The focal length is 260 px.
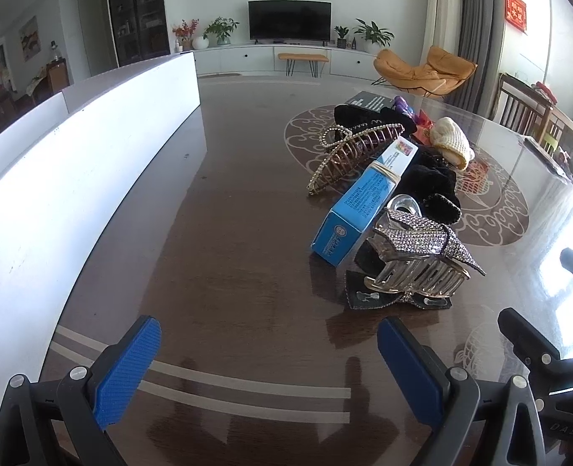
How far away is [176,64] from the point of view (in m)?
0.26

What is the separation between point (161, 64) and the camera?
0.23 meters

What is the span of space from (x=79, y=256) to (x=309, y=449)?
0.19 meters

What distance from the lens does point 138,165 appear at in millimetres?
224

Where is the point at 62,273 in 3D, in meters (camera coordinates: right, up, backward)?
(-0.153, -0.026, -0.128)

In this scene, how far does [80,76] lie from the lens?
2.62 metres

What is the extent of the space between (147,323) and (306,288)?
0.09 m

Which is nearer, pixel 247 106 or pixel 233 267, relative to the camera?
pixel 233 267

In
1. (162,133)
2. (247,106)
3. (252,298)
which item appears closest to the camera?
(252,298)

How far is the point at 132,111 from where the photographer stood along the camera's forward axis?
0.19 metres

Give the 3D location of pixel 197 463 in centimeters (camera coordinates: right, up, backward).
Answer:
(-4.0, -10.8, -8.1)

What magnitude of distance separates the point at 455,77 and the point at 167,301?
2494 millimetres

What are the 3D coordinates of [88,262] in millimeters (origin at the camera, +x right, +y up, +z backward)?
(-152, -21, -158)

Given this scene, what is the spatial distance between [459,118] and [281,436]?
0.68 m

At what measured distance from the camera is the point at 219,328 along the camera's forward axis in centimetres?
13.4

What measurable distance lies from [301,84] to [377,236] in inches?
19.49

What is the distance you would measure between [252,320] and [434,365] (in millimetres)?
98

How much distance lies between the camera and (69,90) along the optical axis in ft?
1.05

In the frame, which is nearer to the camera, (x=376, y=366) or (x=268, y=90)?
(x=376, y=366)

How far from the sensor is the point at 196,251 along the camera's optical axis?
0.561 ft

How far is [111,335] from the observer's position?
0.12 metres

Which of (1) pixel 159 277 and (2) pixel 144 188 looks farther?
(2) pixel 144 188

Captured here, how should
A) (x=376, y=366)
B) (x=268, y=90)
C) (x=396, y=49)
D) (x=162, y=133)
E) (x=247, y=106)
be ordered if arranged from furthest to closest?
(x=396, y=49), (x=268, y=90), (x=247, y=106), (x=162, y=133), (x=376, y=366)
